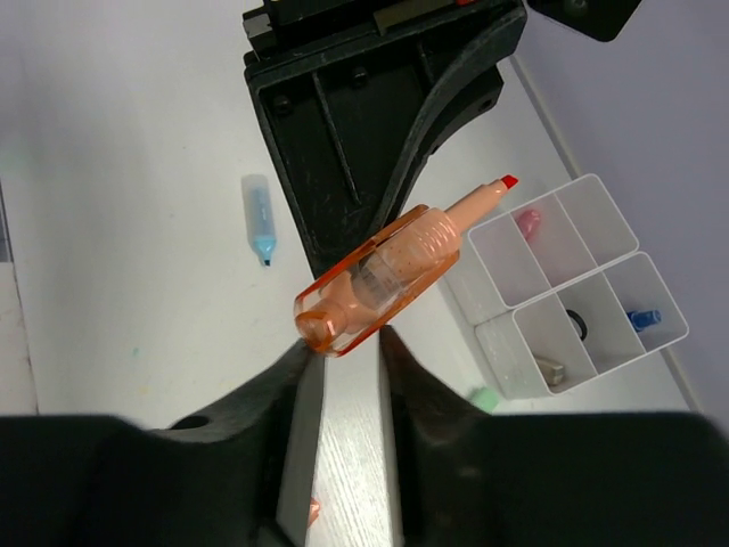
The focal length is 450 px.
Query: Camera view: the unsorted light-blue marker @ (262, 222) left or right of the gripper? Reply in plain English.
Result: To line up with the unsorted light-blue marker @ (262, 222), the gripper must shift left.
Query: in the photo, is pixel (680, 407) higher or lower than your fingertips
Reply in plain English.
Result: Pixel (680, 407) is lower in the photo.
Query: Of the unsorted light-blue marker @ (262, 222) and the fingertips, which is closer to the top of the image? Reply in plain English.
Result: The unsorted light-blue marker @ (262, 222) is nearer the top of the image than the fingertips.
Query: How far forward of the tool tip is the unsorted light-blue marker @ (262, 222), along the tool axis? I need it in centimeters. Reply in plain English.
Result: Only counting the approach direction, the unsorted light-blue marker @ (262, 222) is forward of the fingertip plane by 25.5 cm.
